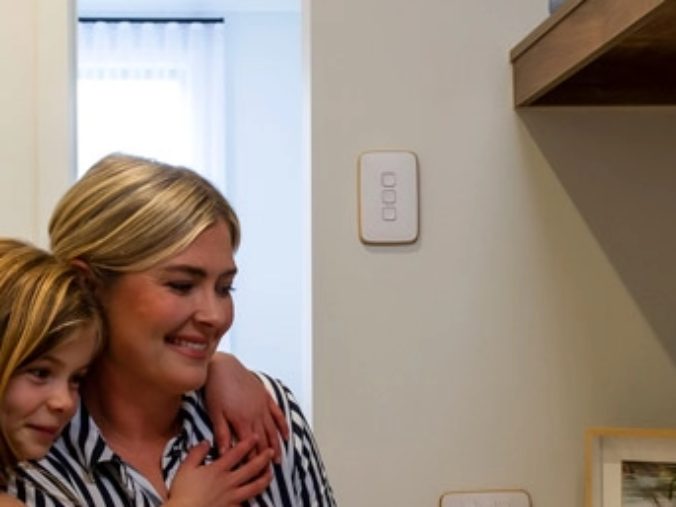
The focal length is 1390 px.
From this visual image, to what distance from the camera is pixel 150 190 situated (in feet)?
4.75

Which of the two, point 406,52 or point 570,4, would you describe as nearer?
point 570,4

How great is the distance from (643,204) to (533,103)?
0.23 m

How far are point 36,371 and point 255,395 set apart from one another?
261 mm

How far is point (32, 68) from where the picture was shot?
2.93 meters

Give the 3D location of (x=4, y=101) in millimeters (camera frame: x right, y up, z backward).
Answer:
(-697, 317, -2916)

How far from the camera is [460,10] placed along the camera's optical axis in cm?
217

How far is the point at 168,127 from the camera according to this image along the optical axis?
614 cm

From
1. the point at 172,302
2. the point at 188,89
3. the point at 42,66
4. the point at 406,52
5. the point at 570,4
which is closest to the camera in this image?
the point at 172,302

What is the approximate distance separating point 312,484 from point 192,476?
0.74 ft

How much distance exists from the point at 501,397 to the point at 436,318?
157 mm

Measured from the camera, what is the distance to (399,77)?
215 centimetres

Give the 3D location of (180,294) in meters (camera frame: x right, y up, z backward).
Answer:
(-0.16, -0.04, -1.44)

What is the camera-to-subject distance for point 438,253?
2133mm

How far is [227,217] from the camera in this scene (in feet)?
4.93

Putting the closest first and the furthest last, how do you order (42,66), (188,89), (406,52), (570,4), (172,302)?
(172,302) → (570,4) → (406,52) → (42,66) → (188,89)

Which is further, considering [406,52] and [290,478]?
[406,52]

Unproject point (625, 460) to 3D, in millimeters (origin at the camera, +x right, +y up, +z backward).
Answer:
(425, -307, -2063)

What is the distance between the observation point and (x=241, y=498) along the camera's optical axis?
4.65 feet

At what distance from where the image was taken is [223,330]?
1.49 meters

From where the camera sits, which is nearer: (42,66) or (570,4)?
(570,4)

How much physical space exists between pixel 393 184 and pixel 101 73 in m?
4.15

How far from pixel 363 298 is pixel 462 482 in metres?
0.32
